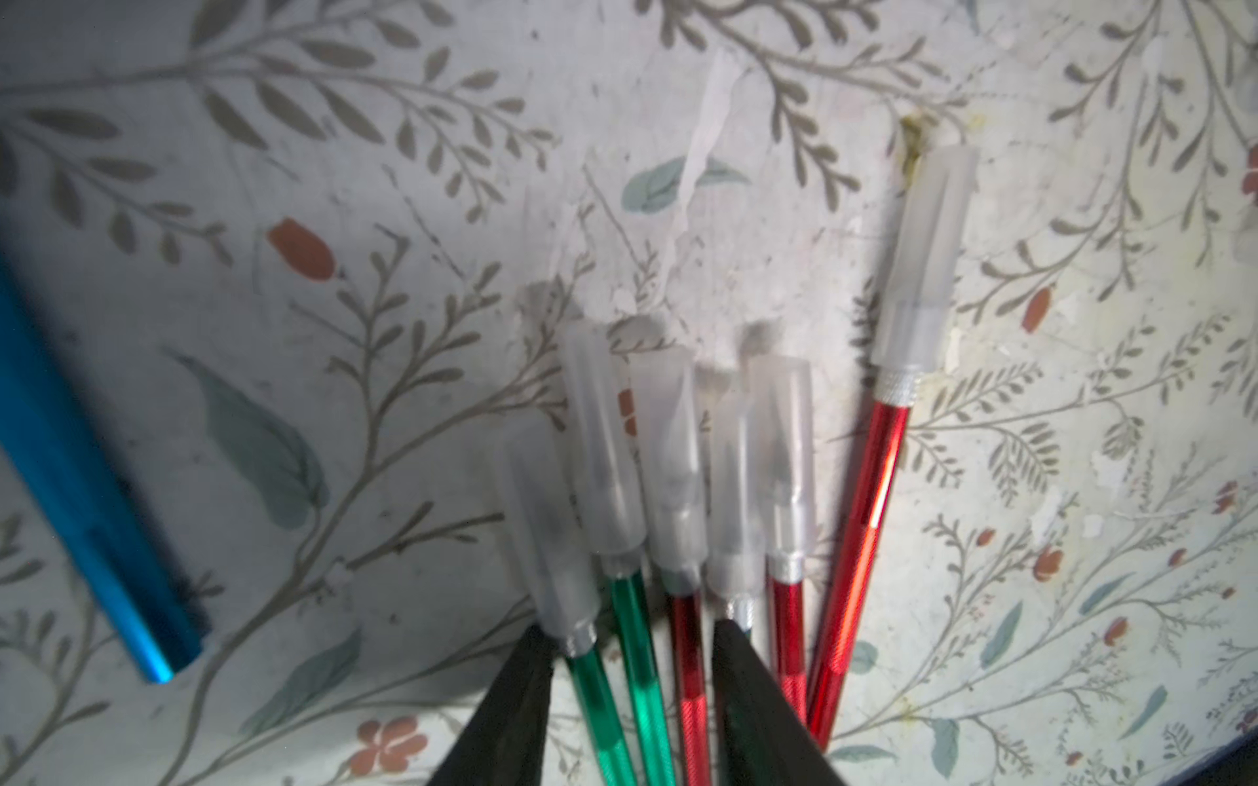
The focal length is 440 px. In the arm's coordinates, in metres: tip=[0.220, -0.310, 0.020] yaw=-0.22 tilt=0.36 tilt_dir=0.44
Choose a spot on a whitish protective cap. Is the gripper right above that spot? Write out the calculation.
Whitish protective cap: pixel (914, 301)
Where the gripper would land: (628, 641)
Error right in the image ~ 0.057 m
Error up in the image ~ 0.067 m
Image right, in the arm's axes = (cos(yaw), sin(yaw)) = (cos(-0.22), sin(-0.22)) = (0.976, -0.218)
Image up, in the arm's axes = (-sin(yaw), cos(yaw)) = (0.218, 0.976)
Move = error right * image right + error up * image up = 0.057 * (0.976, -0.218) + 0.067 * (0.218, 0.976) = (0.070, 0.053) m
Goal = tip + move = (0.220, -0.310) + (0.070, 0.053) = (0.290, -0.257) m
Distance to move = sqrt(0.070**2 + 0.053**2) = 0.088 m
Lined up (within 0.02 m)? 0.088 >= 0.02, so no
